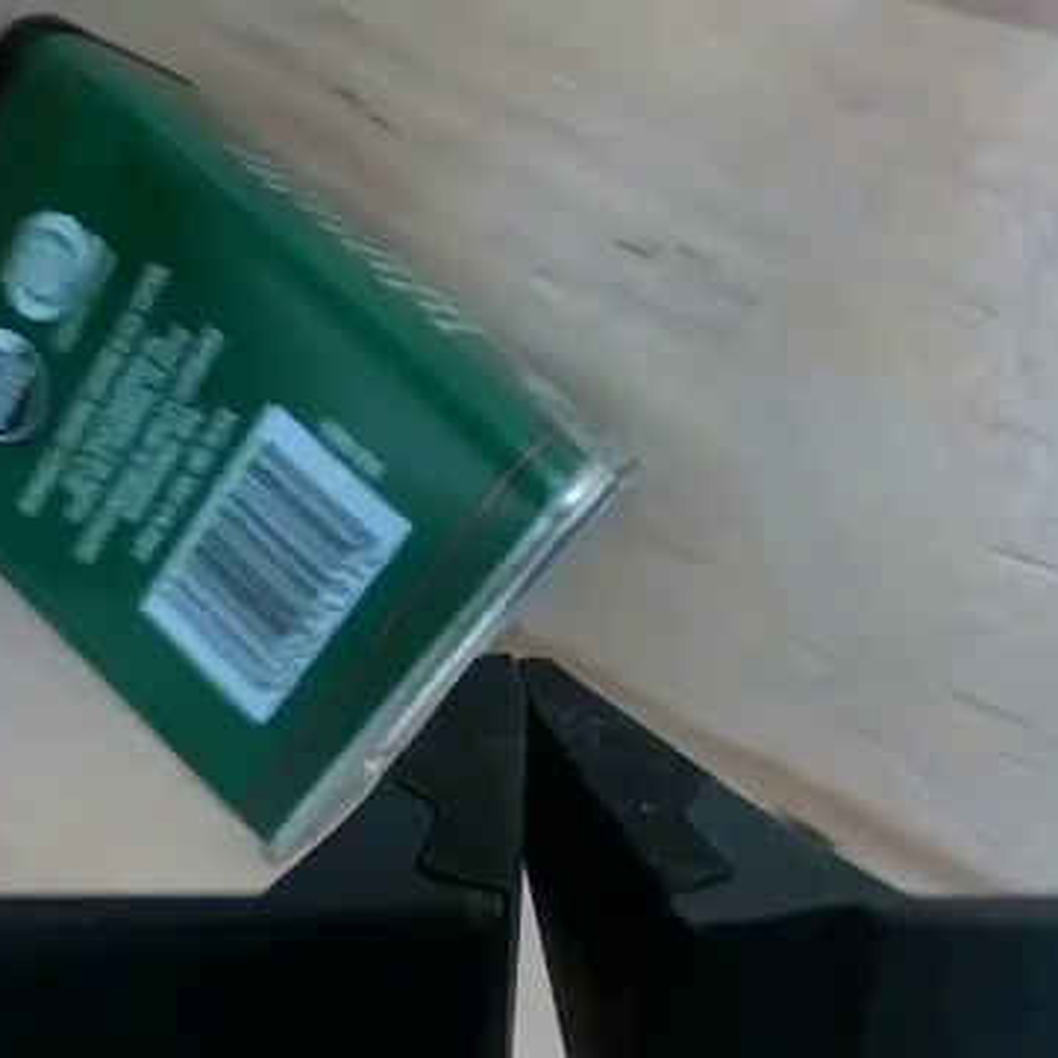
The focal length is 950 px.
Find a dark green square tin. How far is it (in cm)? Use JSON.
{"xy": [271, 483], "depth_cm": 9.7}
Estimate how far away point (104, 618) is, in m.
0.108
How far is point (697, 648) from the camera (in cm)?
11.6
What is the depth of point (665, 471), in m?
0.114
